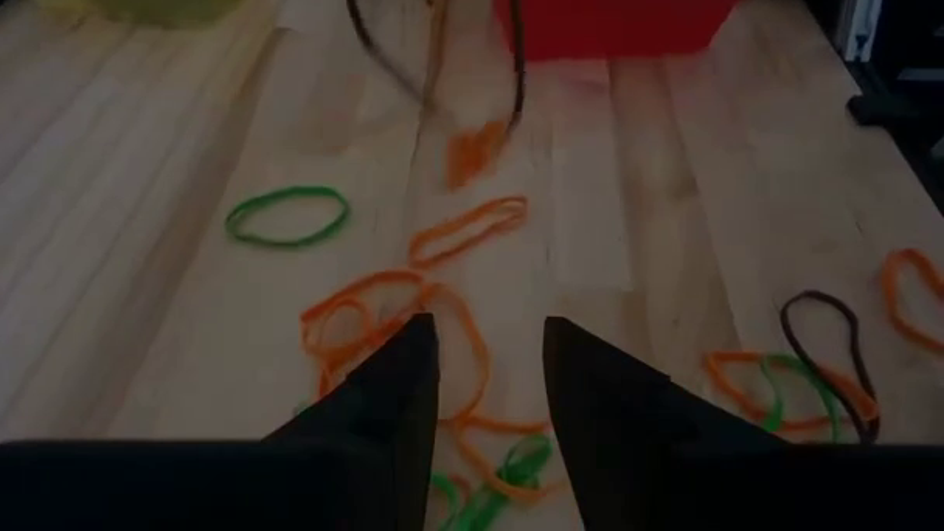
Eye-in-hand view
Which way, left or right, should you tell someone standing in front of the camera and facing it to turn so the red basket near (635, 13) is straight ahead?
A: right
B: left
B: left
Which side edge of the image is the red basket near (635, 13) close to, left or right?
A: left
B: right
B: right
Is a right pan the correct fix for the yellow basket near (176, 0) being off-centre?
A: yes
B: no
B: no
